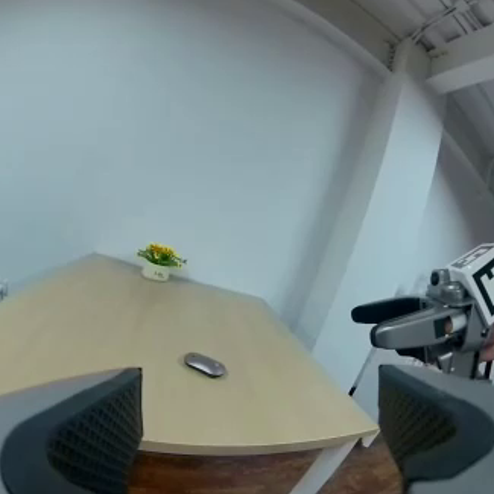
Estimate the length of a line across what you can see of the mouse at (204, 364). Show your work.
Actual size: about 11.5 cm
Edge pixels: (184, 355), (226, 375)
Size in the image = sqrt((226 - 184)^2 + (375 - 355)^2) = 47 px
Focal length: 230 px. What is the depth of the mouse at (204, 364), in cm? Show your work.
Distance = focal length * actual size / size in the image = 230 * 11.5 / 47 = 56.3 cm
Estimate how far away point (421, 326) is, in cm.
19.7
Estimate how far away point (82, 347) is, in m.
0.43
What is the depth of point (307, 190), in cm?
137.3
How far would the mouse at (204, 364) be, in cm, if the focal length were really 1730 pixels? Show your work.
Distance = focal length * actual size / size in the image = 1730 * 11.5 / 47 = 423.3 cm
